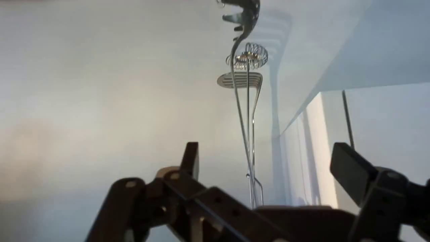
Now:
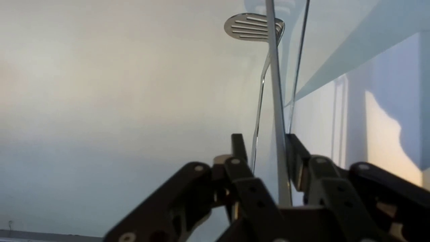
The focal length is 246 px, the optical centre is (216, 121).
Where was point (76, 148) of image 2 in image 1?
hidden
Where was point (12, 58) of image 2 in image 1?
[58, 124]
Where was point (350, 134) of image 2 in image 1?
[308, 158]
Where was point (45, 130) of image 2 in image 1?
[86, 179]
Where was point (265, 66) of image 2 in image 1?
[259, 105]
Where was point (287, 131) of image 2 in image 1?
[283, 157]
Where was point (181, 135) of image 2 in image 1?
hidden
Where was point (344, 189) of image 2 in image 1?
on the gripper
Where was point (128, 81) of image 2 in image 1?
[149, 130]
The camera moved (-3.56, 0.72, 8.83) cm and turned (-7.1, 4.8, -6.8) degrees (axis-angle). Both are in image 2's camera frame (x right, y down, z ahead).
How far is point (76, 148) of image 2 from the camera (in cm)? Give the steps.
Match in image 1: hidden, so can't triangulate
Depth ≈ 47.0 cm
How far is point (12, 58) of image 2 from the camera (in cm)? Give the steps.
Match in image 1: (58, 124)
Lens distortion: small
With the camera's turn undone = (58, 124) rotated by (7.1, -4.8, 6.8) degrees = (28, 71)
Parallax in x = 28 − 12 = 16 px
Pixels from centre = 28 − 216 = -188 px
Depth = (focal length × move right − pixels from centre × move ahead) ÷ parallax = (246 × (-3.56) − (-188) × 8.83) ÷ 16 = (-875.76 − (-1660.04)) ÷ 16 = 784.28 ÷ 16 = 49.0 cm
